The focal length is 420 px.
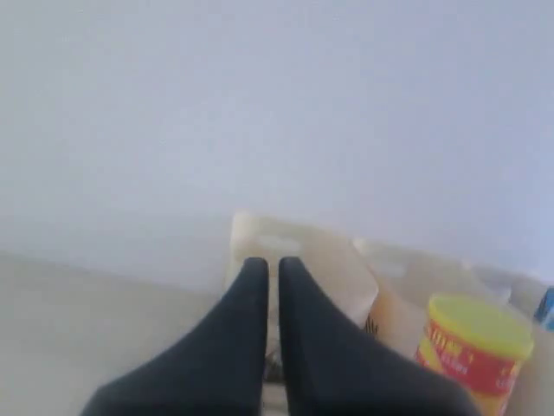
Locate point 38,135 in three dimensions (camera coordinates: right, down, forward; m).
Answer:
(-0.353, -0.079, 0.641)

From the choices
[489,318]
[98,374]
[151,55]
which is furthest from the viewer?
[151,55]

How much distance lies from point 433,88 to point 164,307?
0.528m

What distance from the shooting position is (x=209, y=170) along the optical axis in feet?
2.208

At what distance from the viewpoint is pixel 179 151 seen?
0.663m

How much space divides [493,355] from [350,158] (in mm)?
435

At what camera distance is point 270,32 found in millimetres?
625

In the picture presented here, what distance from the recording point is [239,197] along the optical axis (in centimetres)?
68.6

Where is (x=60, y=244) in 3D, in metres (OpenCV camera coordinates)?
(-0.340, 0.088, 0.679)

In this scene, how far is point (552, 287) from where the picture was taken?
26.17 inches

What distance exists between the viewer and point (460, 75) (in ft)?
2.141

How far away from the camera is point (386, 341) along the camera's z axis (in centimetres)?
51.4

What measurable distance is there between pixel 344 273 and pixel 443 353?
0.322 meters

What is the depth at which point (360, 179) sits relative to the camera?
2.274ft

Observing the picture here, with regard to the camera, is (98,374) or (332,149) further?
(332,149)

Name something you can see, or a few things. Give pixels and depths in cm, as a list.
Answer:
- yellow tube (472, 347): 28.1 cm

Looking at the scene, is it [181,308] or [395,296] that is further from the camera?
[181,308]

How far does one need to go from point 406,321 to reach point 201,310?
0.319 metres
